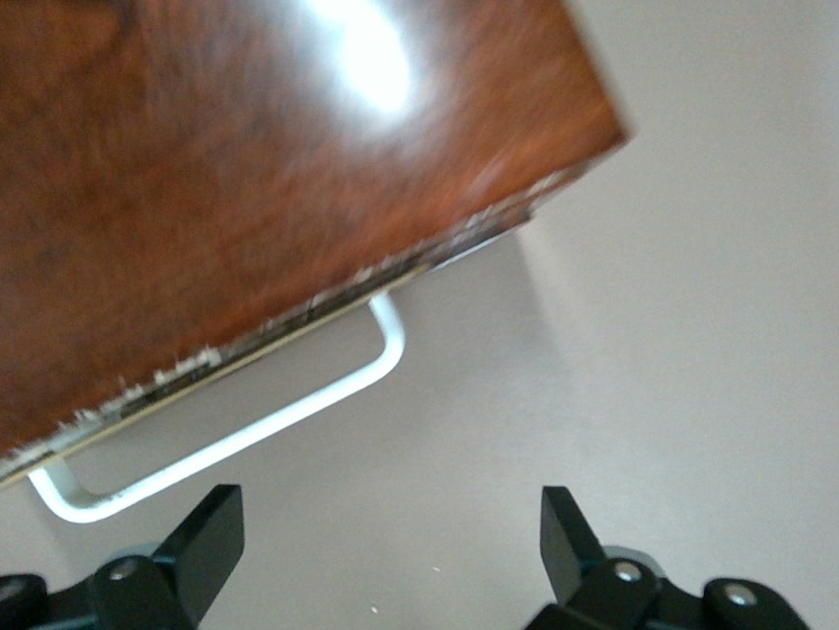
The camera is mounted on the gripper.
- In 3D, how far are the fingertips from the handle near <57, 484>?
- Around 14.7 cm to the handle near <57, 484>.
